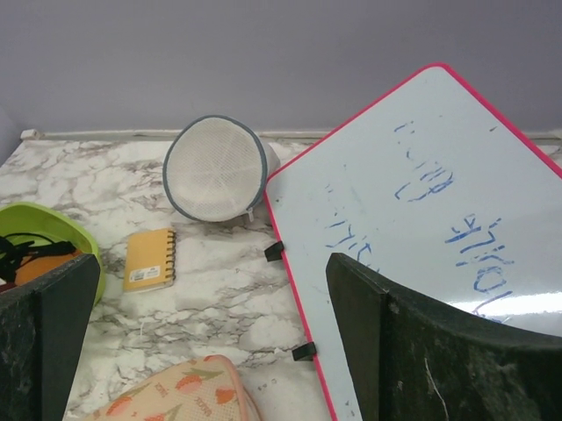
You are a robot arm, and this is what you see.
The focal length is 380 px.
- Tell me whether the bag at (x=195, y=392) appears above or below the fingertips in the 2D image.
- The bag at (x=195, y=392) appears below the fingertips in the 2D image.
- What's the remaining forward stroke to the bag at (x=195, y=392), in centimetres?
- It's 3.1 centimetres.
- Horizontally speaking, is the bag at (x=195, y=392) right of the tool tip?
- No.
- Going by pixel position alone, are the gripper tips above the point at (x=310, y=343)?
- Yes.
